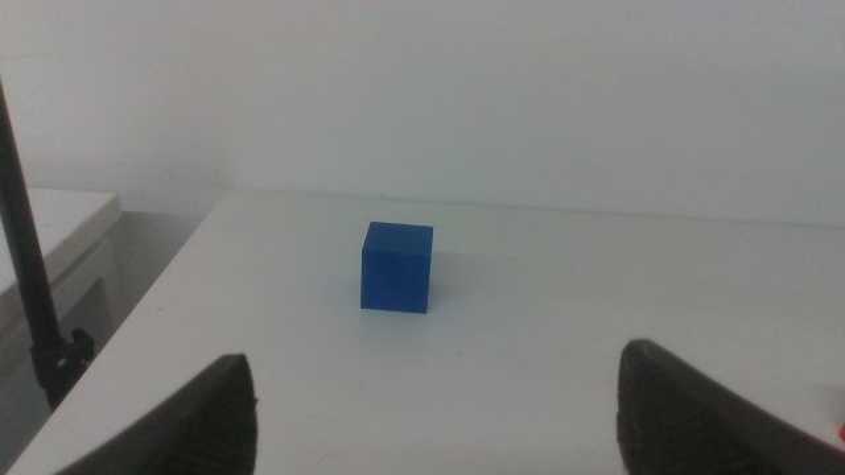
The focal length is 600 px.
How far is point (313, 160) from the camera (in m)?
0.63
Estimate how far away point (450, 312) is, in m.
0.47
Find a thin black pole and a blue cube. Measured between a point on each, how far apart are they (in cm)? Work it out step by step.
Thin black pole: pixel (32, 285), depth ≈ 43.5 cm
Blue cube: pixel (398, 268), depth ≈ 44.2 cm
Offset across the image ≈ 26.5 cm
Depth offset = 44.2 - 43.5 = 0.7 cm
Distance = sqrt(offset across the image^2 + depth offset^2) = sqrt(26.5^2 + 0.7^2) = 26.5 cm
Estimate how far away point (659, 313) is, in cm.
47.8
